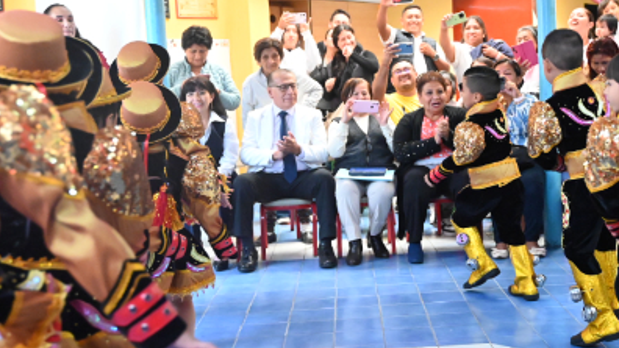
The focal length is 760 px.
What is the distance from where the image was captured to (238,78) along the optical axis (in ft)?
33.4

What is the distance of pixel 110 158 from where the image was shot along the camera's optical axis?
5.47 ft

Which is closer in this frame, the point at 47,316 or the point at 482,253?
the point at 47,316

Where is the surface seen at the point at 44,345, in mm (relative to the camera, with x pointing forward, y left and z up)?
(1395, 457, -298)

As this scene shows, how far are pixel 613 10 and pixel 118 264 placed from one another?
5.44 m

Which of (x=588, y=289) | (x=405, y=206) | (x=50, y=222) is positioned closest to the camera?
(x=50, y=222)

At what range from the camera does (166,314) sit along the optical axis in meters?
1.36

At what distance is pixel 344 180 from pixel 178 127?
9.39 feet

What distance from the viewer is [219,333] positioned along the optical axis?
3724mm

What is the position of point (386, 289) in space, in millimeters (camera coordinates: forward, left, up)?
(4364, -446, -661)

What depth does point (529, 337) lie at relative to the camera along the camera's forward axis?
329cm

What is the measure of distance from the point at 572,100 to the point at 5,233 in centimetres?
229

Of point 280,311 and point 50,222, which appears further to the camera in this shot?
point 280,311

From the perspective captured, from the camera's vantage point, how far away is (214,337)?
3.65m

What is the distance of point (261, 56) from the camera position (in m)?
5.69

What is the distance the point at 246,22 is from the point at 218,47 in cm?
49

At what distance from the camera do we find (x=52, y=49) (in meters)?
1.49

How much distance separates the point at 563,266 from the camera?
4563mm

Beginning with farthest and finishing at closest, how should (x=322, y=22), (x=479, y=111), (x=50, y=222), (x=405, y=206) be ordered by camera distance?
(x=322, y=22)
(x=405, y=206)
(x=479, y=111)
(x=50, y=222)

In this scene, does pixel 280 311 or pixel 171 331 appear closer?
pixel 171 331

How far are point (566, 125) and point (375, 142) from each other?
245 cm

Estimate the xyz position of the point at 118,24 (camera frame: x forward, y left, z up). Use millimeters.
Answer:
(4628, 1128, 894)

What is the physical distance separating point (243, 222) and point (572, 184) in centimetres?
261
